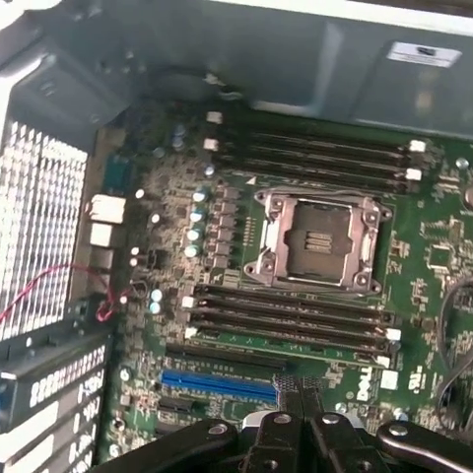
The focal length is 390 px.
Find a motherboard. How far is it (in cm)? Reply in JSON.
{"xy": [297, 246], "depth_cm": 29.4}
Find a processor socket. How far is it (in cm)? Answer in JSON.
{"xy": [318, 236], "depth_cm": 29.5}
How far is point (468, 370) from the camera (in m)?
0.292
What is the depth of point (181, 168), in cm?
29.9
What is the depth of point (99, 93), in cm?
21.9
